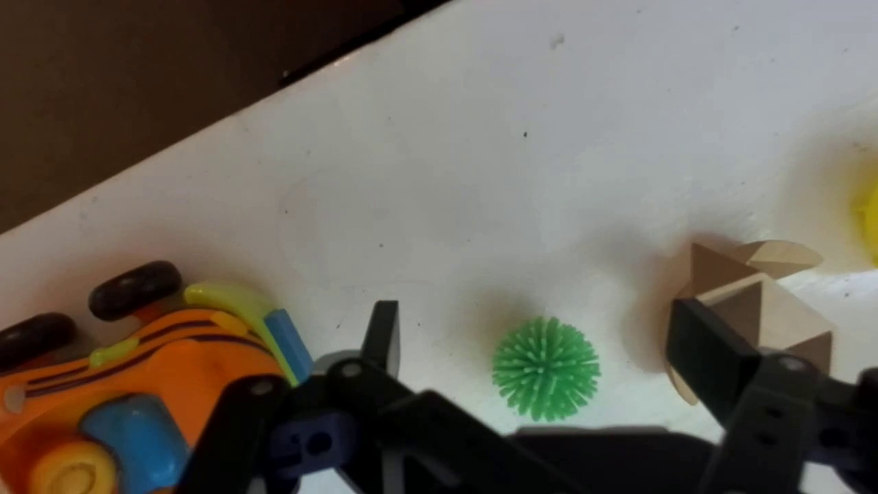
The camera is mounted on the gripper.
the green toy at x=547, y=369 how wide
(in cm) 4 cm
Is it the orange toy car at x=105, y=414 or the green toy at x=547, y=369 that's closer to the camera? the orange toy car
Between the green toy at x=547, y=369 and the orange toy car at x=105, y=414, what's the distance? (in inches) 6 in
